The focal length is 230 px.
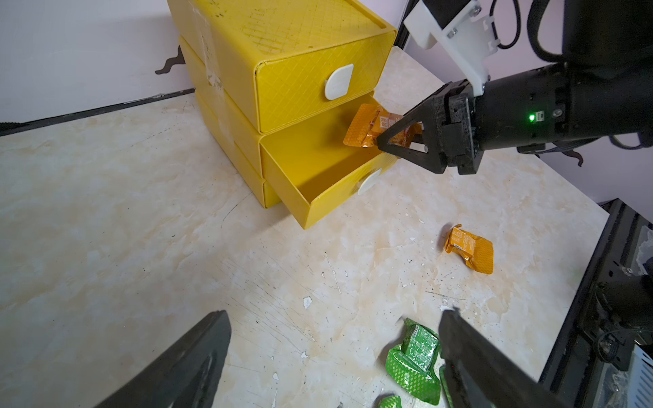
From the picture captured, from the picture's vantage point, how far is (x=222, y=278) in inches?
11.74

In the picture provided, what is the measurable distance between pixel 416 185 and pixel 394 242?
0.137 m

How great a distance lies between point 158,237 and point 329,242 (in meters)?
0.235

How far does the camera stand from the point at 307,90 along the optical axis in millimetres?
236

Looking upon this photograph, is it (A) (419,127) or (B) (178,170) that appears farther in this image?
(B) (178,170)

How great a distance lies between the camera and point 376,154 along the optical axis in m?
0.350

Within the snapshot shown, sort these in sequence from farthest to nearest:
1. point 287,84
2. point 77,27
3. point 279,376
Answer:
point 77,27 > point 279,376 > point 287,84

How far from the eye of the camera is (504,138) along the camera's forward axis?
0.193 m

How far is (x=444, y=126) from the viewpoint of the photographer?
0.655ft

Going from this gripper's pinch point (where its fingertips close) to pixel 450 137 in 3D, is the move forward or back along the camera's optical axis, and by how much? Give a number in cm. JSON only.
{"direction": "forward", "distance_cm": 10.4}

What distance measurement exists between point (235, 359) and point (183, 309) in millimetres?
84

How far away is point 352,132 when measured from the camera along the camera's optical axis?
0.283 m

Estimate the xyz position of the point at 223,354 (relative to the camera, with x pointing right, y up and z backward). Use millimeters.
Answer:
(-46, -64, -98)

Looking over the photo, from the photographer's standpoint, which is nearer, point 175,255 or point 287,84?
point 287,84

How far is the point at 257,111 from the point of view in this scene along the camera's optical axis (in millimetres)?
212

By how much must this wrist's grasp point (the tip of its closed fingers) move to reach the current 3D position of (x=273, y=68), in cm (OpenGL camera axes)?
(-4.7, 15.0, -9.6)

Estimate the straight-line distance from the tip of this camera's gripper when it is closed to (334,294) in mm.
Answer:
234

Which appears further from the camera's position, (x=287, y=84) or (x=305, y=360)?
(x=305, y=360)

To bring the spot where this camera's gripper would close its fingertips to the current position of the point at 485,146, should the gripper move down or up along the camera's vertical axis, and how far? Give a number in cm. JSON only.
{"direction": "up", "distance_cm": 9.1}

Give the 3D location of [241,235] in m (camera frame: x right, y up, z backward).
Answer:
(-0.127, -0.055, -0.332)

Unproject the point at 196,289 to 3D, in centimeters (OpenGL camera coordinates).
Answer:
(-16.6, -11.1, -28.6)

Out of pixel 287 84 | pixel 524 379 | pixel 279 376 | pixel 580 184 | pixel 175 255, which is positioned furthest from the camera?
pixel 580 184

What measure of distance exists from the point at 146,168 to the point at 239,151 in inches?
6.68

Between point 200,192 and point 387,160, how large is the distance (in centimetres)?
28.5

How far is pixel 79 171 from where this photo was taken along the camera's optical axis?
33.2 centimetres

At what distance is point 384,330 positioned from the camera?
0.305 m

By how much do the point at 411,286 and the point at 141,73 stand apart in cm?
59.2
